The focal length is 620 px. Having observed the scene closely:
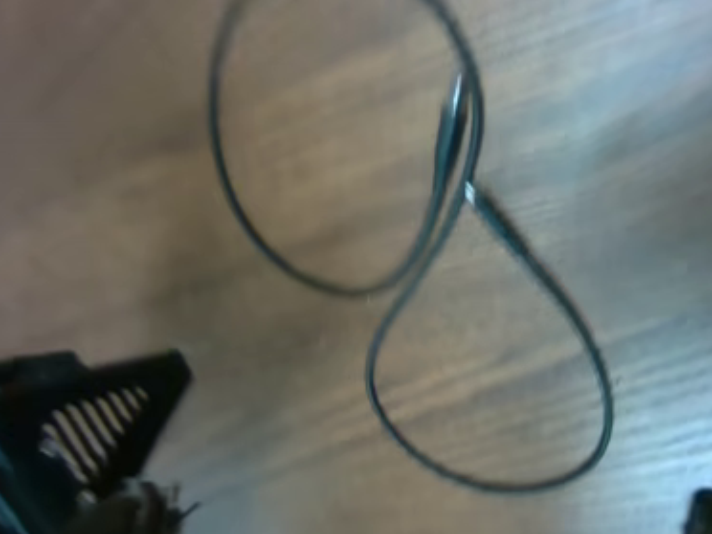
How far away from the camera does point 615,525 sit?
0.30 metres

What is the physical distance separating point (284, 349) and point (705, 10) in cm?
27.6

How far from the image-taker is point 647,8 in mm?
234

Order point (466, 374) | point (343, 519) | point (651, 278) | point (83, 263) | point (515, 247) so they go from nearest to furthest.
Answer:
point (651, 278)
point (515, 247)
point (466, 374)
point (343, 519)
point (83, 263)

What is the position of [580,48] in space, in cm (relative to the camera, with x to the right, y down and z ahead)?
(9.3, -9.0, 25.0)

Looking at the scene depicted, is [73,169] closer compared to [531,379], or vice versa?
[531,379]

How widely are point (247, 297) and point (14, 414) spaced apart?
7.25 inches

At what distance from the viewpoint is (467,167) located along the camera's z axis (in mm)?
288

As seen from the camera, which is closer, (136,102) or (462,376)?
(462,376)

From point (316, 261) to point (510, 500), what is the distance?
171mm

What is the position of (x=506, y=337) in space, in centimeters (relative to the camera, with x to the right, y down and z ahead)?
(7.6, 3.6, 30.5)

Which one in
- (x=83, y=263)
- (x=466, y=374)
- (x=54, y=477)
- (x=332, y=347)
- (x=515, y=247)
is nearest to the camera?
(x=54, y=477)

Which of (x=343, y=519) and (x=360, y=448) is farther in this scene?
(x=343, y=519)

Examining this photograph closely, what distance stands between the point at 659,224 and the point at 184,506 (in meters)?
0.39

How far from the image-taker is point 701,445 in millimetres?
271

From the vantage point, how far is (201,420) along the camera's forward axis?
0.43 m

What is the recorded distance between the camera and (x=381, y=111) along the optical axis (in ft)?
0.99

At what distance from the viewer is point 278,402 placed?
1.292 feet

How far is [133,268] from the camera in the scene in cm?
41.9

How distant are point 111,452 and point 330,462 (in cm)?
18.4

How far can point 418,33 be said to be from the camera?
0.28m

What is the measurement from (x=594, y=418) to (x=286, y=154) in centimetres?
20.8

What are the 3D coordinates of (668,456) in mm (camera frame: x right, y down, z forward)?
(152, 92, 280)
